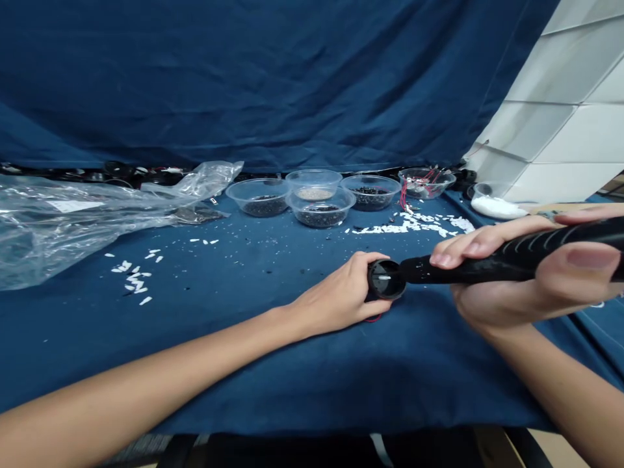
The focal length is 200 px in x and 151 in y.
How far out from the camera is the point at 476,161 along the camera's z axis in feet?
1.76

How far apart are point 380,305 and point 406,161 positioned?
0.53 metres

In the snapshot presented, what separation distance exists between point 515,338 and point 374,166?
1.808ft

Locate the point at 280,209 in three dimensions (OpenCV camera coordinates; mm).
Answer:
(-70, -75, 474)

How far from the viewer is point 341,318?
21.0 centimetres

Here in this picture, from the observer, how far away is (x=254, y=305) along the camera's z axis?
10.85 inches

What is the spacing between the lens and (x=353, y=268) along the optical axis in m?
0.23

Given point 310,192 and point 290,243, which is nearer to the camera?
point 290,243

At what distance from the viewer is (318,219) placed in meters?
0.43

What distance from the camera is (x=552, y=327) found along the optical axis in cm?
22.0

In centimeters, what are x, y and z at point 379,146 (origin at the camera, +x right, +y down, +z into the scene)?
(17.5, -30.1, 51.6)

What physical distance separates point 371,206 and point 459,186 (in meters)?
0.30

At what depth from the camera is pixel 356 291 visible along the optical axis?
0.21 m

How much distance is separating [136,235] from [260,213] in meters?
0.23

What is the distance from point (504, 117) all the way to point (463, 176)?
0.18 meters

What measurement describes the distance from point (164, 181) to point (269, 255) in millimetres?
410

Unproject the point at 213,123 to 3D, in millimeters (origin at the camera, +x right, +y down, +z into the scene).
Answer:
(-227, -344, 501)

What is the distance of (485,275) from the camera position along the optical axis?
0.13 m

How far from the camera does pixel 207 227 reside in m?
0.44
